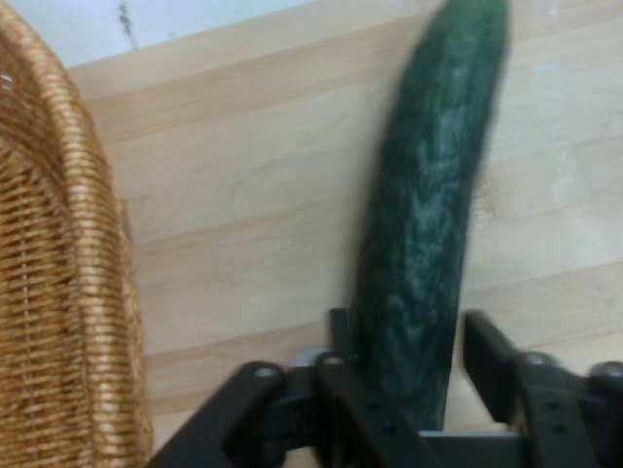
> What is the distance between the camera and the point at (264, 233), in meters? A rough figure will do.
0.24
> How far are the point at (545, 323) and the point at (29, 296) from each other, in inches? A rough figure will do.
8
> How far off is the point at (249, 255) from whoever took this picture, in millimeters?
242
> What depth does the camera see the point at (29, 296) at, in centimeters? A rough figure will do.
24
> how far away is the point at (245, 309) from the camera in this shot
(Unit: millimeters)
238
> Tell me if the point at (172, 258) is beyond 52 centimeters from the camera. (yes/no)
no
